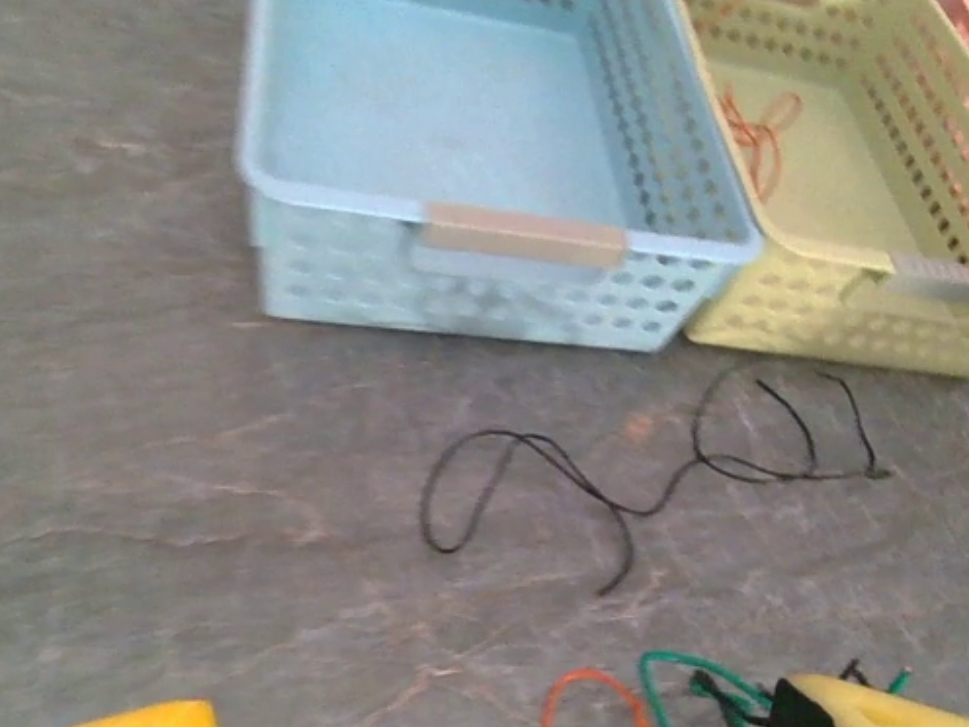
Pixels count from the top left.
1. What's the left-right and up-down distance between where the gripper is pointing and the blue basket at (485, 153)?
left 0.6 cm, up 2.6 cm
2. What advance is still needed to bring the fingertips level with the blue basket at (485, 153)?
about 38.3 cm
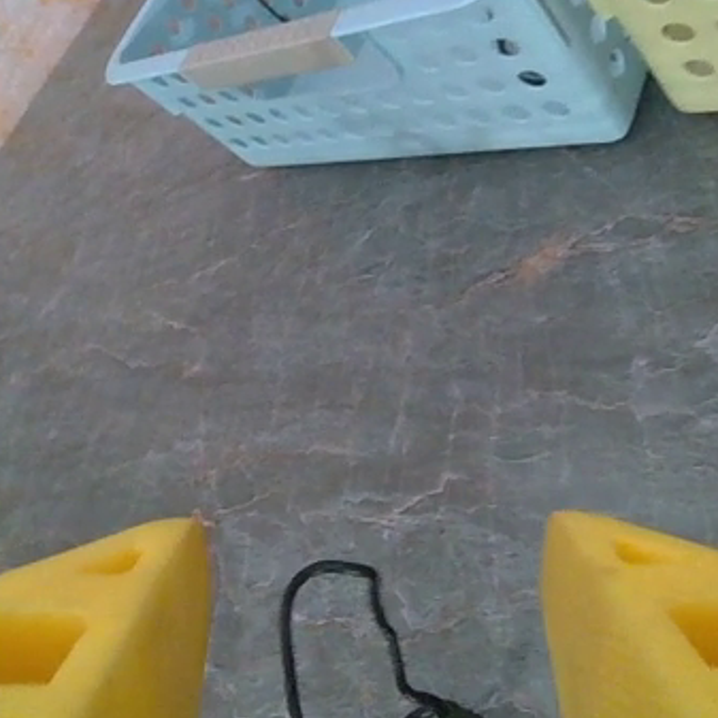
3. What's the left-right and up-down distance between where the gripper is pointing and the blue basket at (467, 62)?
right 2.9 cm, up 1.0 cm
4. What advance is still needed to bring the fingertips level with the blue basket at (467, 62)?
about 18.0 cm
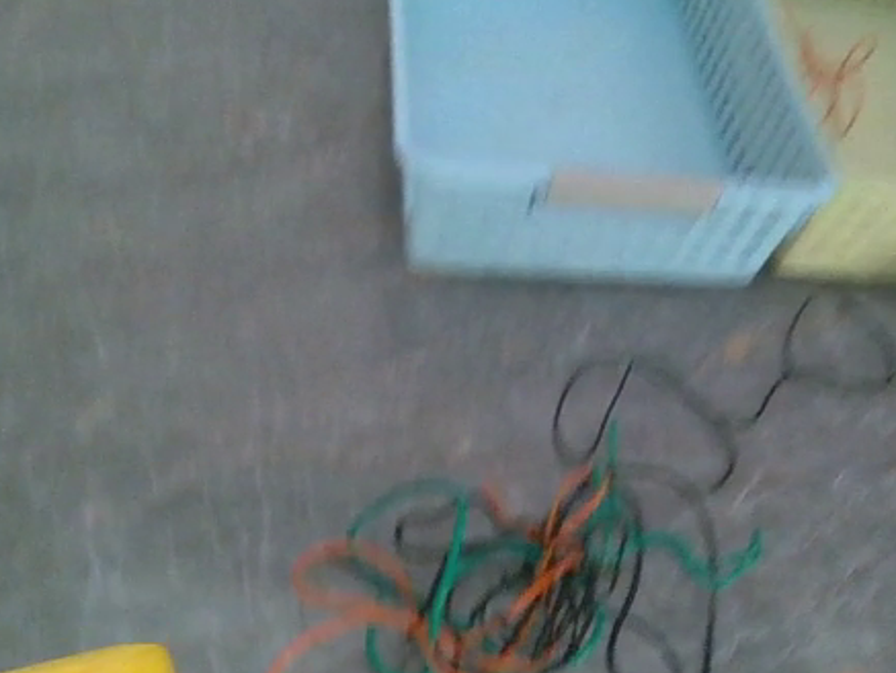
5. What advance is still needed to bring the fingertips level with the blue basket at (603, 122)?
about 44.2 cm
